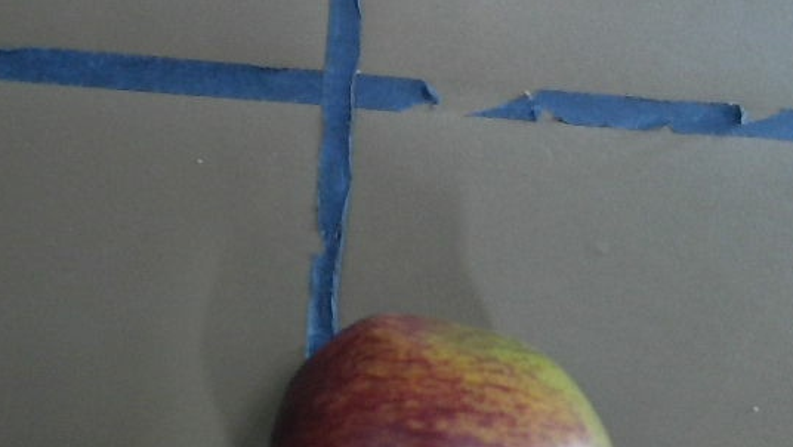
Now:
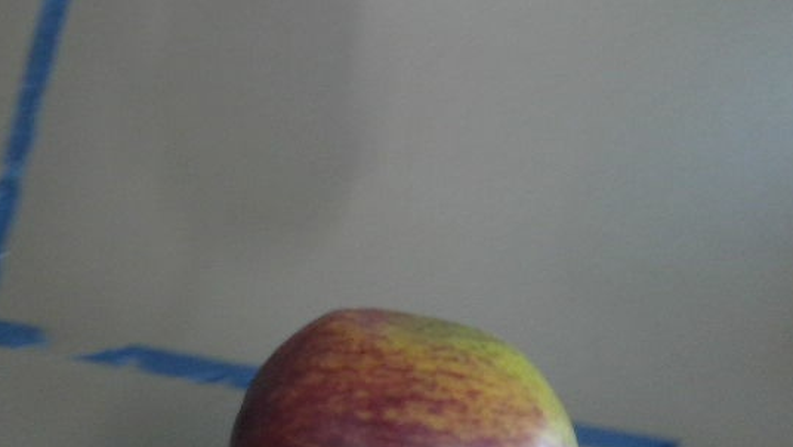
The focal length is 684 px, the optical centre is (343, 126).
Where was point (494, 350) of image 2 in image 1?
moved
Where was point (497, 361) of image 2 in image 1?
moved
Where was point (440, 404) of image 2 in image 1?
moved
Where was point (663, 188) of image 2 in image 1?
out of view
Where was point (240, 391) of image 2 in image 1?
[680, 137]
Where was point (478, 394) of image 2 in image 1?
moved
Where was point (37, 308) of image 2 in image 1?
[418, 56]
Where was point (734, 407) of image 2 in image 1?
out of view
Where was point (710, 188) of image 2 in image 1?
out of view
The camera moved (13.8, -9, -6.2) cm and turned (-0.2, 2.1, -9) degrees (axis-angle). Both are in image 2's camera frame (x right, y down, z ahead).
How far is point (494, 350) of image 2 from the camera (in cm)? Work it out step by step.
In image 1: it moved, so can't triangulate
Depth by eye: about 17.5 cm
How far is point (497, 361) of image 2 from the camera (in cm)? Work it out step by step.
In image 1: it moved, so can't triangulate
Depth by eye: about 17.1 cm
